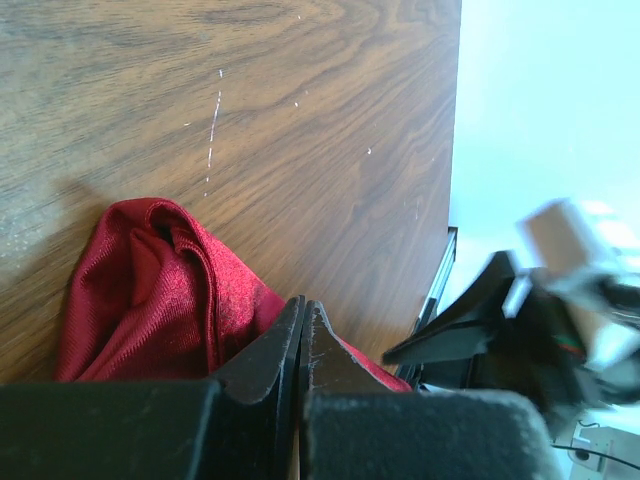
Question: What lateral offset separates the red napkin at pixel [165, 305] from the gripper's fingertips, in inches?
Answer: left 1.3

